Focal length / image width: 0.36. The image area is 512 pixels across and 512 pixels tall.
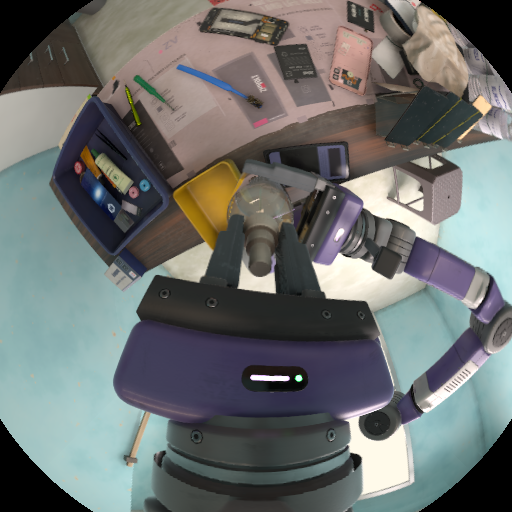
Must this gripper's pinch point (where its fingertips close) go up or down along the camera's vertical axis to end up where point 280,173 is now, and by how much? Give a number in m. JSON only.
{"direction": "up", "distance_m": 0.060}

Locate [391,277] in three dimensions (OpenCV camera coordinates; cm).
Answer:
(11.7, 1.9, 12.7)

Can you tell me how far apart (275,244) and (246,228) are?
2.6 cm

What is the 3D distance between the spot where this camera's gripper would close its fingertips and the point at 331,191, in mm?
84

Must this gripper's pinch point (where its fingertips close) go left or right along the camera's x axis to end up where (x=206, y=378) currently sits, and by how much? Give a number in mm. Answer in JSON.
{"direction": "left", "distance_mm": 17}

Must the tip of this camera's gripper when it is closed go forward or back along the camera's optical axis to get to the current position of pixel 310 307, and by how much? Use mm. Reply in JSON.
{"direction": "back", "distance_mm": 86}

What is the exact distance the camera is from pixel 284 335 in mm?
55

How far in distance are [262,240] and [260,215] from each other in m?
0.03

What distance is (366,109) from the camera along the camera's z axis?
0.747ft

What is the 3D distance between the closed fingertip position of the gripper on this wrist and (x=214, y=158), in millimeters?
245

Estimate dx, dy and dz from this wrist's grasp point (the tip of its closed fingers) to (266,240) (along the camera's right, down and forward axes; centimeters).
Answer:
(0.4, 0.9, -2.5)

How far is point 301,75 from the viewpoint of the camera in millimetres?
202

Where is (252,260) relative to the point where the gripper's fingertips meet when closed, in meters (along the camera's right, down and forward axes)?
(-0.006, 0.022, -0.039)

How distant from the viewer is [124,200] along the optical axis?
350 millimetres

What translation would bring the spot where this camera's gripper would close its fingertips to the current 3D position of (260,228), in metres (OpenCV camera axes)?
(0.000, -0.001, -0.017)

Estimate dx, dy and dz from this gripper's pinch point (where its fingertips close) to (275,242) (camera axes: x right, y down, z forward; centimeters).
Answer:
(1.2, 0.9, -1.0)

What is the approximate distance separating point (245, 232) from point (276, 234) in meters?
0.02

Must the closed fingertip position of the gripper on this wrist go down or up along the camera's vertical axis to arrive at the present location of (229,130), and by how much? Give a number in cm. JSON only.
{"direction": "up", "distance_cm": 21.0}

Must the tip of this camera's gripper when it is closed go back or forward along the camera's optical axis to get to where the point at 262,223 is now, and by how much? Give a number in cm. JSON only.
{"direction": "back", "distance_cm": 1.8}

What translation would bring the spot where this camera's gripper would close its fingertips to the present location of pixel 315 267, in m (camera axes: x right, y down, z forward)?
(0.495, 0.116, 1.323)
